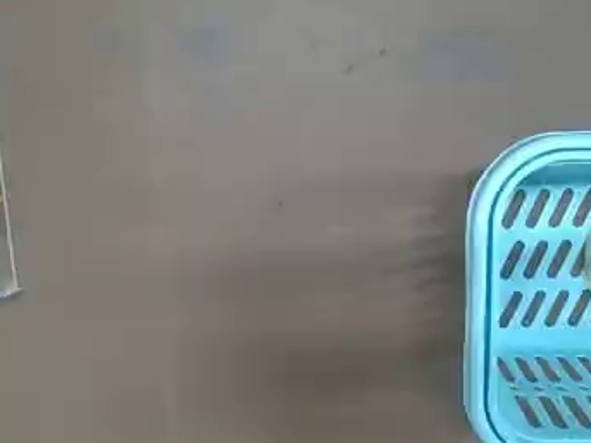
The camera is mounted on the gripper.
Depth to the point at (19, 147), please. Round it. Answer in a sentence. Measured from the camera, the point at (19, 147) is 24 inches away.
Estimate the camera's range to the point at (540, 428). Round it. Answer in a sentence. In camera coordinates, the point at (540, 428) has a depth of 19 inches.
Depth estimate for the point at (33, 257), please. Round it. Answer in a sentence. From the viewpoint of this photo, the point at (33, 257) is 25 inches away.
